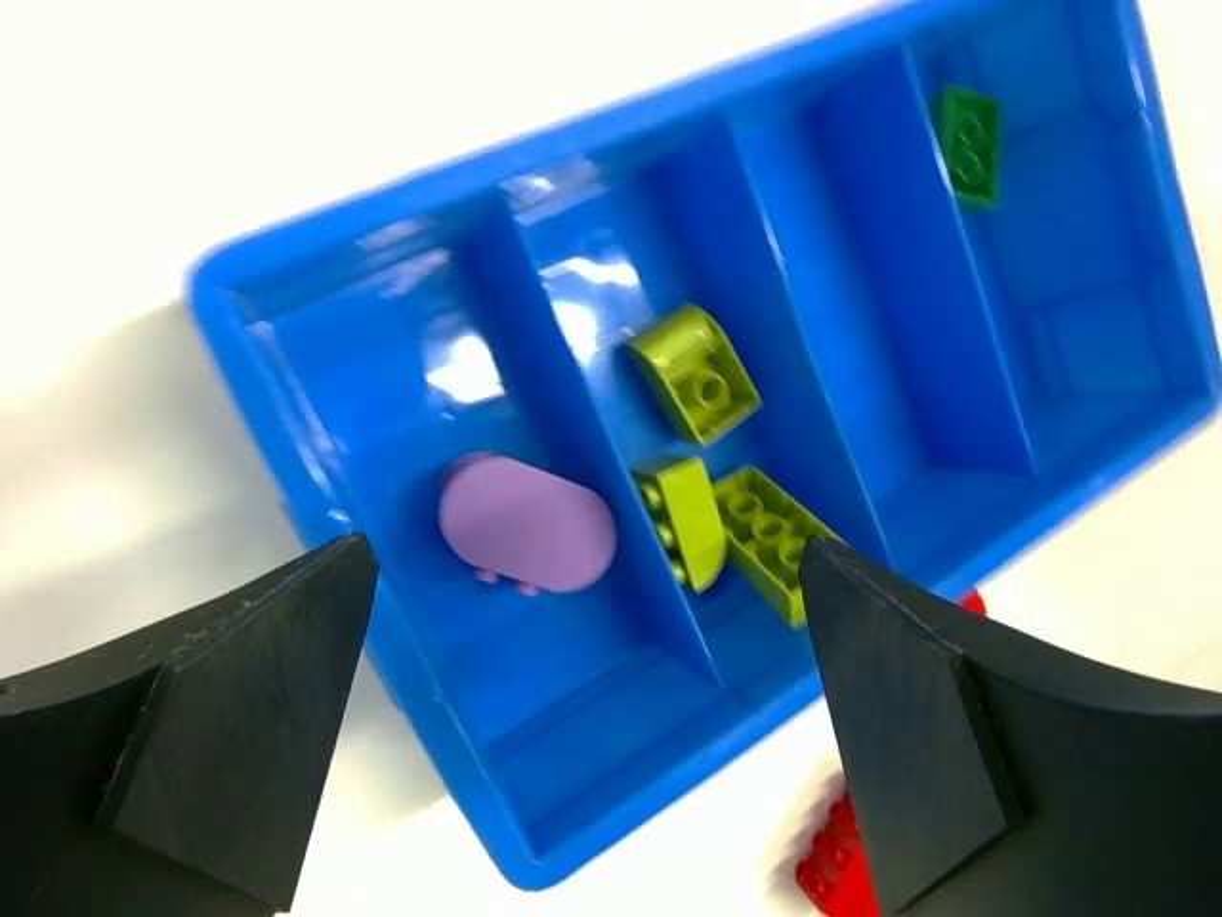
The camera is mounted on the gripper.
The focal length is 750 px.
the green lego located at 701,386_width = 0.04 m
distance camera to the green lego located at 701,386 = 0.30 m
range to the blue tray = 0.32 m
